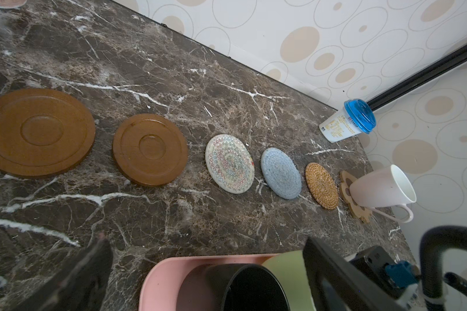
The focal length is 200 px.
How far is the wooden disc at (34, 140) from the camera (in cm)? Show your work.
Actual size ≈ 10.7 cm
Opposite edges: (34, 88), (34, 178)
Size in the image = 178 − 88 = 90 px
Distance from the camera = focal length × actual size / size in the image = 200 × 10.7 / 90 = 23.8 cm
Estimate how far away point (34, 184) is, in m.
0.212
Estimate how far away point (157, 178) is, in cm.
27.1
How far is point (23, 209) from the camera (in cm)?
19.9
